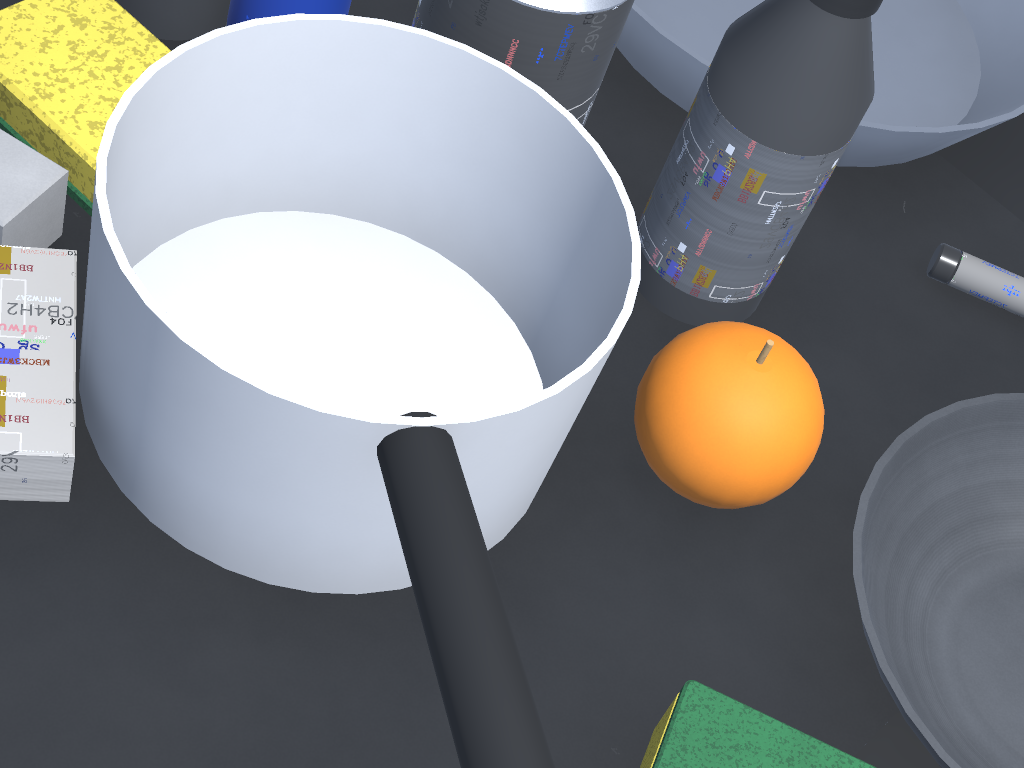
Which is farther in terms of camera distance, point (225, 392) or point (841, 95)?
point (841, 95)

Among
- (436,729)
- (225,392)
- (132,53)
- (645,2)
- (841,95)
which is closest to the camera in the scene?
(225,392)

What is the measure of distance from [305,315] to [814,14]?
0.203m

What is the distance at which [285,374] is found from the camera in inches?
24.85

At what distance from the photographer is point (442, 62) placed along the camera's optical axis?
625 millimetres

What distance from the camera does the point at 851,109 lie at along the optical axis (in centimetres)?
62.4

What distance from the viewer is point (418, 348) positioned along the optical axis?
2.145 ft

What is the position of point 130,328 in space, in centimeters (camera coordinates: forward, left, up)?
(53.3, 11.1, 1.6)

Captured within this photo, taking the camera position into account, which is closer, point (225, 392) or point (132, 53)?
point (225, 392)

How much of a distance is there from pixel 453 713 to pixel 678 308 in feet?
0.913

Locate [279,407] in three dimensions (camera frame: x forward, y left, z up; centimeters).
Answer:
(51.3, 6.5, -0.7)

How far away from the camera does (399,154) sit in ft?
2.159

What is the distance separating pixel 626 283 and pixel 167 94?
15.9 cm

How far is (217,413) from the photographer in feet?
1.725

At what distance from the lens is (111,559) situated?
57.4cm

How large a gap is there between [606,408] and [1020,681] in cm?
17.2

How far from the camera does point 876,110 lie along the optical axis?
0.805 m

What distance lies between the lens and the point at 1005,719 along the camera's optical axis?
62.0 centimetres

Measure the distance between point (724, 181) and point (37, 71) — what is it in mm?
248

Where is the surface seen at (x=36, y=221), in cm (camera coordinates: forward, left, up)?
(62.2, 16.1, 5.5)

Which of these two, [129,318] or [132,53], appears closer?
[129,318]

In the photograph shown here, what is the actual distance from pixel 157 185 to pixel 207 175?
25 mm

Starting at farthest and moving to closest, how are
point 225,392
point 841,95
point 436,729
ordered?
point 841,95 → point 436,729 → point 225,392
